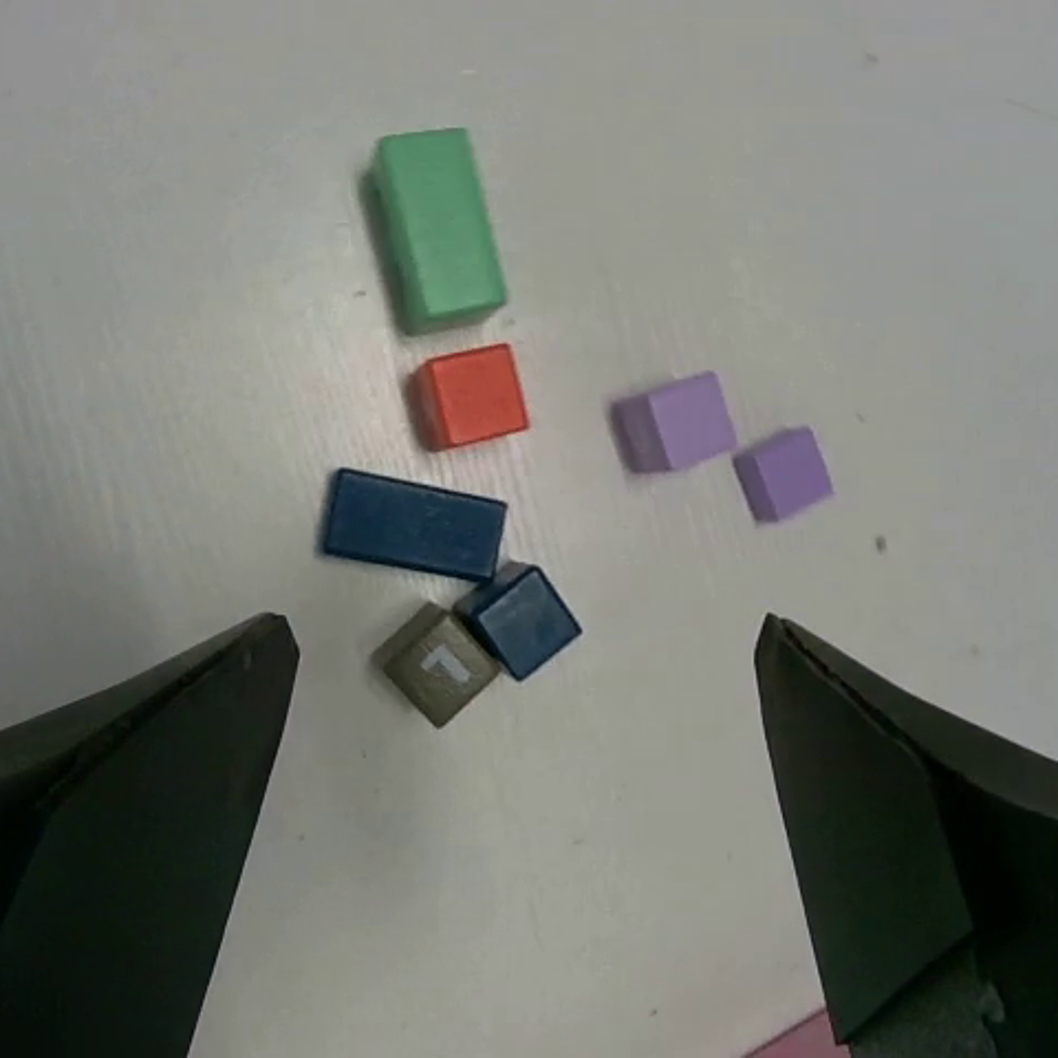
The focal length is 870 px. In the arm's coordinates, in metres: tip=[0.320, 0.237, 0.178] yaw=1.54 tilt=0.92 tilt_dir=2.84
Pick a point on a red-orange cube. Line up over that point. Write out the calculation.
Red-orange cube: at (468, 395)
Going straight down, the gripper lands at: (385, 582)
Error right in the image ≈ 0.022 m
Error up in the image ≈ 0.063 m
Image right, in the arm's axes = (cos(yaw), sin(yaw)) = (cos(1.54), sin(1.54)) = (0.031, 1.000)
Image up, in the arm's axes = (-sin(yaw), cos(yaw)) = (-1.000, 0.031)
Move = error right × image right + error up × image up = 0.022 × (0.031, 1.000) + 0.063 × (-1.000, 0.031) = (-0.062, 0.024) m
Target = tip + move = (0.320, 0.237) + (-0.062, 0.024) = (0.258, 0.261) m
Distance to move = √((-0.062)² + 0.024²) = 0.066 m
Lined up already (within 0.02 m)? 0.066 ≥ 0.02, so no
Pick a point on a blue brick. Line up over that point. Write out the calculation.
Blue brick: at (380, 519)
Going straight down, the gripper lands at: (385, 582)
Error right in the image ≈ -0.004 m
Error up in the image ≈ 0.022 m
Image right, in the arm's axes = (cos(yaw), sin(yaw)) = (cos(1.54), sin(1.54)) = (0.031, 1.000)
Image up, in the arm's axes = (-sin(yaw), cos(yaw)) = (-1.000, 0.031)
Move = error right × image right + error up × image up = -0.004 × (0.031, 1.000) + 0.022 × (-1.000, 0.031) = (-0.022, -0.003) m
Target = tip + move = (0.320, 0.237) + (-0.022, -0.003) = (0.298, 0.234) m
Distance to move = √((-0.022)² + (-0.003)²) = 0.022 m
Lined up already (within 0.02 m)? 0.022 ≥ 0.02, so no
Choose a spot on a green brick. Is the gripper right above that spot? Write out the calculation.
Green brick: at (424, 170)
Going straight down, the gripper lands at: (385, 582)
Error right in the image ≈ 0.006 m
Error up in the image ≈ 0.133 m
Image right, in the arm's axes = (cos(yaw), sin(yaw)) = (cos(1.54), sin(1.54)) = (0.031, 1.000)
Image up, in the arm's axes = (-sin(yaw), cos(yaw)) = (-1.000, 0.031)
Move = error right × image right + error up × image up = 0.006 × (0.031, 1.000) + 0.133 × (-1.000, 0.031) = (-0.133, 0.010) m
Target = tip + move = (0.320, 0.237) + (-0.133, 0.010) = (0.187, 0.247) m
Distance to move = √((-0.133)² + 0.010²) = 0.133 m
Lined up (within 0.02 m)? 0.133 ≥ 0.02, so no
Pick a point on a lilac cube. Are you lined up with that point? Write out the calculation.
Lilac cube: at (675, 424)
Going straight down, the gripper lands at: (385, 582)
Error right in the image ≈ 0.097 m
Error up in the image ≈ 0.057 m
Image right, in the arm's axes = (cos(yaw), sin(yaw)) = (cos(1.54), sin(1.54)) = (0.031, 1.000)
Image up, in the arm's axes = (-sin(yaw), cos(yaw)) = (-1.000, 0.031)
Move = error right × image right + error up × image up = 0.097 × (0.031, 1.000) + 0.057 × (-1.000, 0.031) = (-0.054, 0.099) m
Target = tip + move = (0.320, 0.237) + (-0.054, 0.099) = (0.266, 0.336) m
Distance to move = √((-0.054)² + 0.099²) = 0.113 m
Lined up (within 0.02 m)? 0.113 ≥ 0.02, so no
